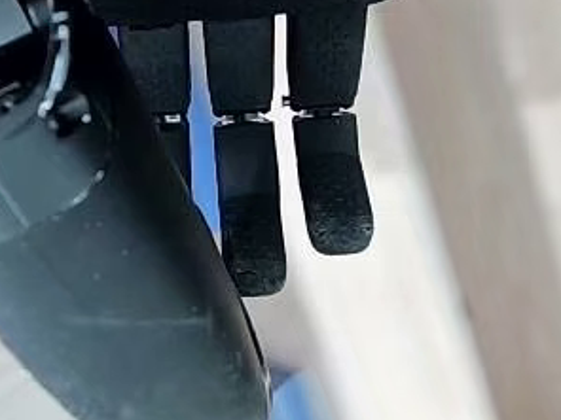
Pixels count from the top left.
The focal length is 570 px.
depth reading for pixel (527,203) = 25 inches
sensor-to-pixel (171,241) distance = 3 inches
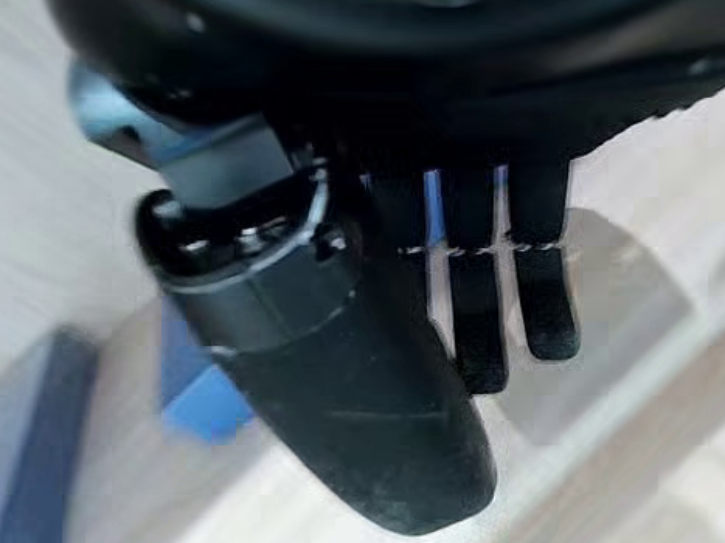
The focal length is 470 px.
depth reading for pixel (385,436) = 3 inches
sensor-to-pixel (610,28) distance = 2 inches
